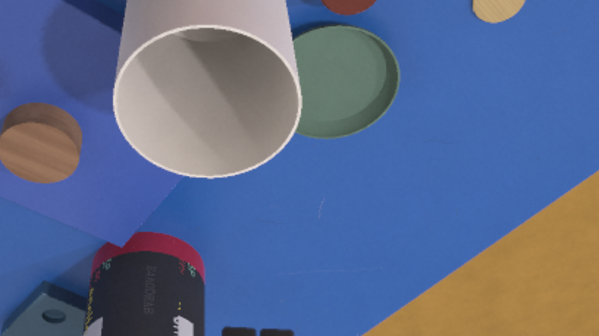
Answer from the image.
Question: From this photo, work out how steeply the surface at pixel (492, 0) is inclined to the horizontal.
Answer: 0 degrees

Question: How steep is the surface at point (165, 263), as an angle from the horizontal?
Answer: 90 degrees

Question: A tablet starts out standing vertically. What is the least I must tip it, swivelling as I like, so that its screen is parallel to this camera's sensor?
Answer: 48 degrees

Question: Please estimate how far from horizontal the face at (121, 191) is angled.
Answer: 0 degrees

